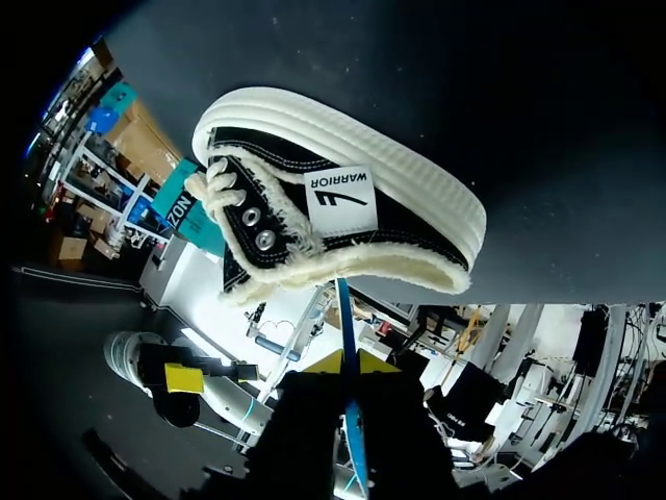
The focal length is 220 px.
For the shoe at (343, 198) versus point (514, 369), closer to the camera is the shoe at (343, 198).
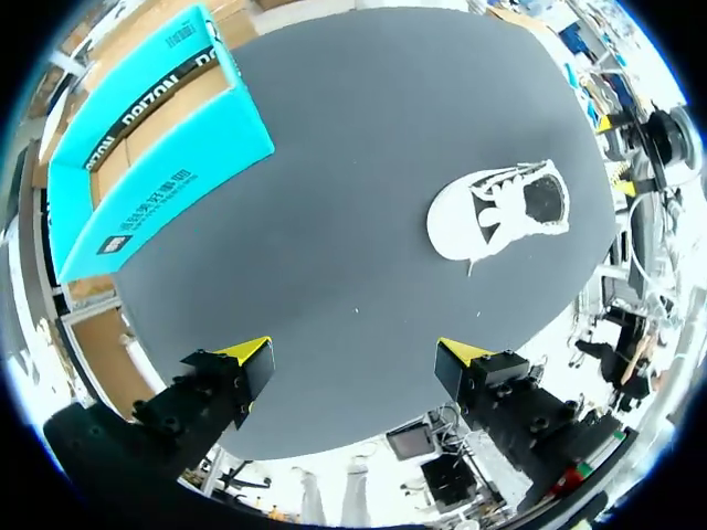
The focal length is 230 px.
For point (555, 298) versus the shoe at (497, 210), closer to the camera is the shoe at (497, 210).
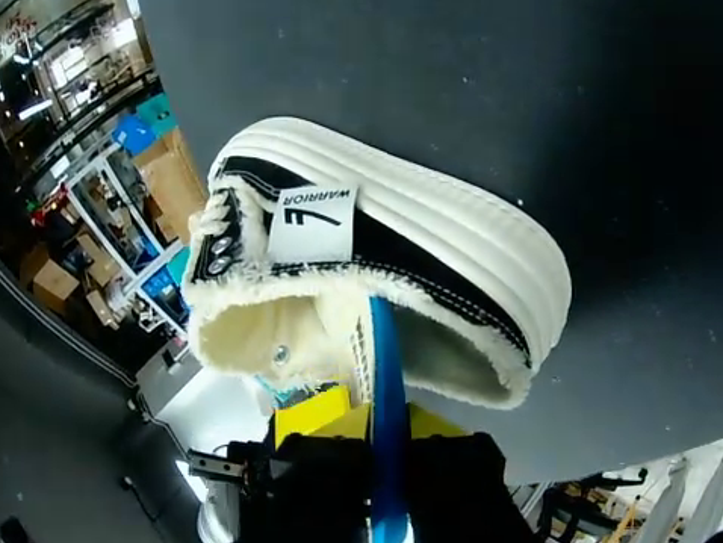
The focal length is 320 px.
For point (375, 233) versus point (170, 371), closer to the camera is point (375, 233).
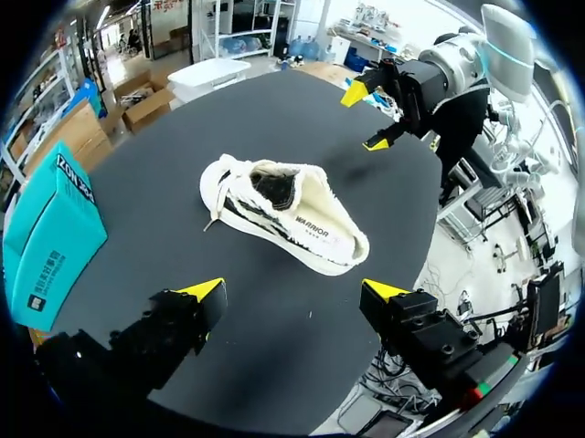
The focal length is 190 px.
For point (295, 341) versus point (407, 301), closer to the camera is point (407, 301).
